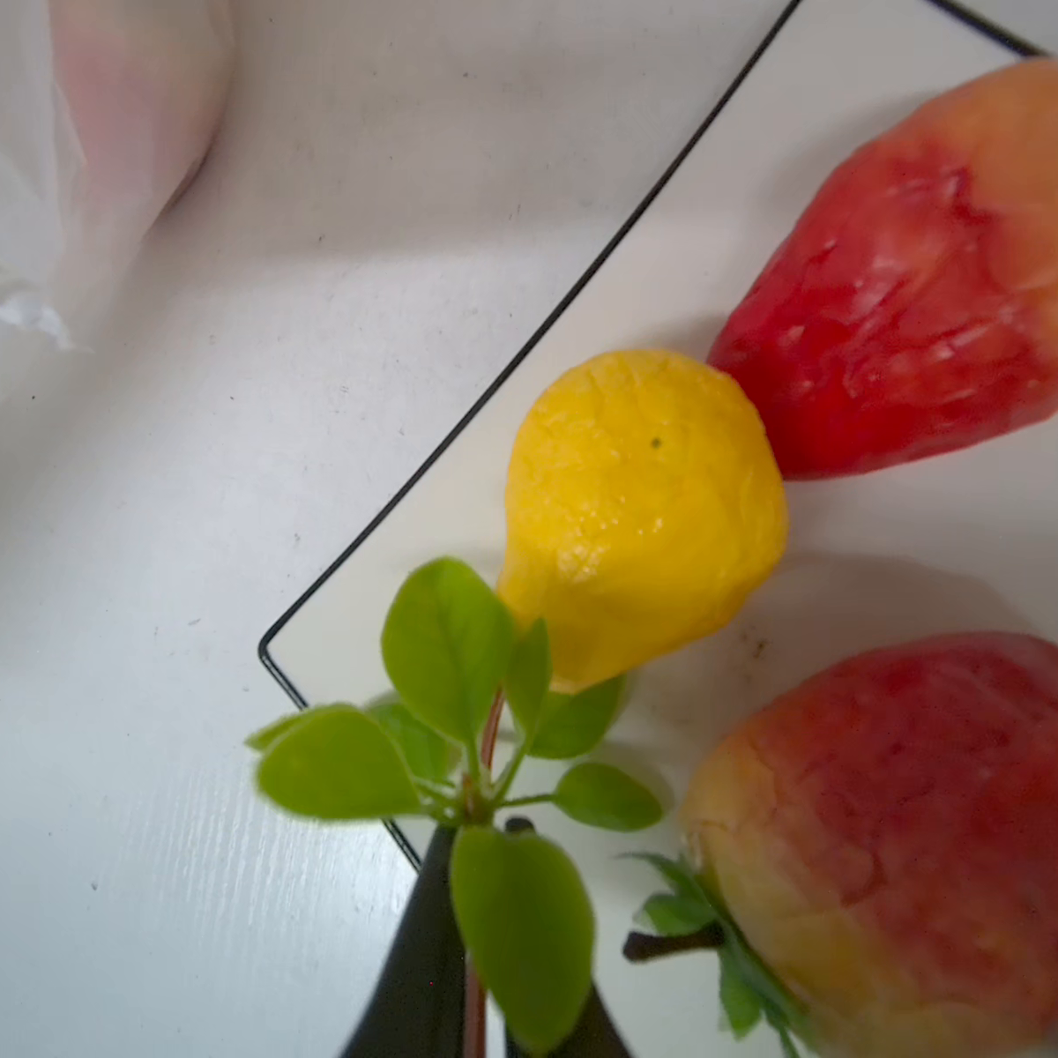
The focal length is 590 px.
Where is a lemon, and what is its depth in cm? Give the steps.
Location: (642, 494)
Endpoints: (505, 562), (767, 444)
Apparent size = sqrt((767 - 505)^2 + (562 - 444)^2) = 287 px
True size ≈ 5.0 cm
Depth = focal length * true size / apparent size = 590 * 5.0 / 287 = 10.3 cm
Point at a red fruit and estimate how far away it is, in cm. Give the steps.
Location: (983, 266)
Endpoints: (856, 151), (1039, 420)
Apparent size = sqrt((1039 - 856)^2 + (420 - 151)^2) = 325 px
True size ≈ 5.1 cm
Depth = focal length * true size / apparent size = 590 * 5.1 / 325 = 9.3 cm
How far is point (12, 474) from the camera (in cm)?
25.5
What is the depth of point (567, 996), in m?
0.061
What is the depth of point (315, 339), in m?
0.204
